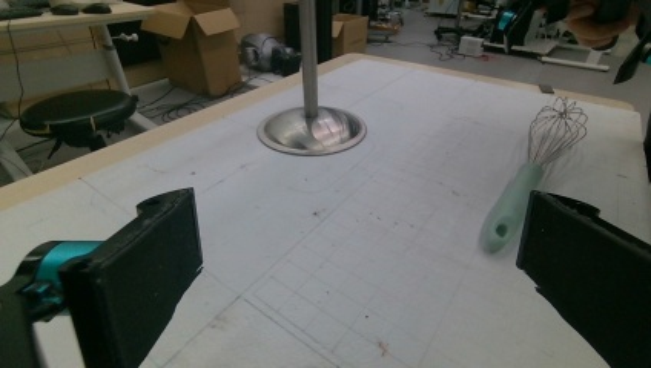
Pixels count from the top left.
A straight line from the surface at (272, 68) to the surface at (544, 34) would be 2.415 m long.
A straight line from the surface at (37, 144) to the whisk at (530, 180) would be 1.977 m long.
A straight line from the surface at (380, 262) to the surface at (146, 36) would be 2.398 m long.
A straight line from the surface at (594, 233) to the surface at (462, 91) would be 0.583 m long.
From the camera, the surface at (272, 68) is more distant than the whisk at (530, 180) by 2.016 m.
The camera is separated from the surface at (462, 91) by 0.587 m.
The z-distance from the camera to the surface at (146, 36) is 2.099 m.
